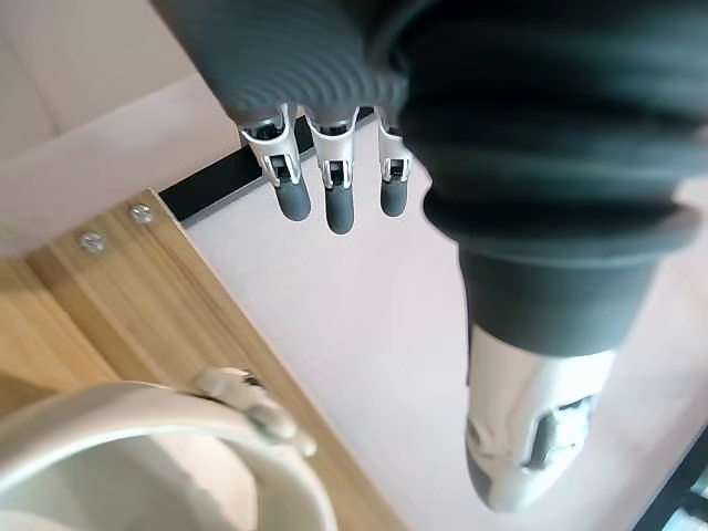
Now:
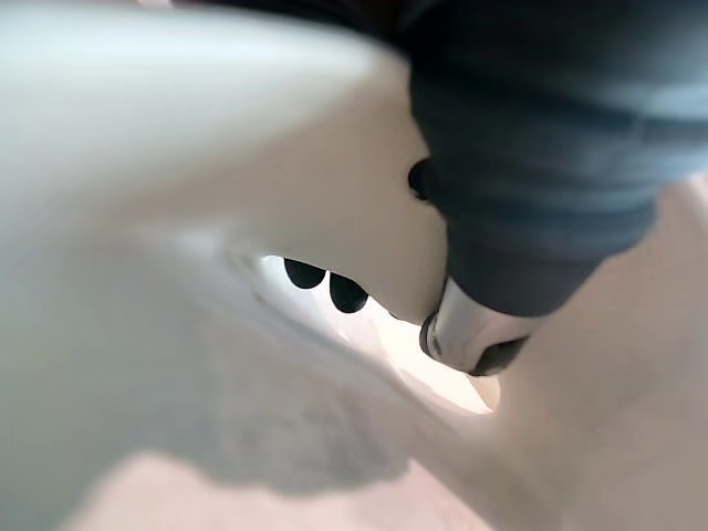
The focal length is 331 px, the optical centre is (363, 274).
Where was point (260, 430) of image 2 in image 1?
out of view
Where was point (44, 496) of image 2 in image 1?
out of view
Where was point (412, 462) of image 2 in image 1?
out of view
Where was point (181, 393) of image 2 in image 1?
out of view
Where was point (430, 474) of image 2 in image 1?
out of view
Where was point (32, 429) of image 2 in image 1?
out of view
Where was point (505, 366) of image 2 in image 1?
on the gripper
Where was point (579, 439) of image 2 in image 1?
out of view
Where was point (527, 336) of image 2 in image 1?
on the gripper
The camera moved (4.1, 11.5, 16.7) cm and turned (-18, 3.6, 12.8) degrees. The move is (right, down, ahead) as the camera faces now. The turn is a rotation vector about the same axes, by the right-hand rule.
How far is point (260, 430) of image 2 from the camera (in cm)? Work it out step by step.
Same point in image 1: out of view, so can't triangulate
Depth ≈ 14.6 cm
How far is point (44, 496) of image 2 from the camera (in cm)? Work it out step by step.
Same point in image 1: out of view, so can't triangulate
Depth ≈ 10.1 cm
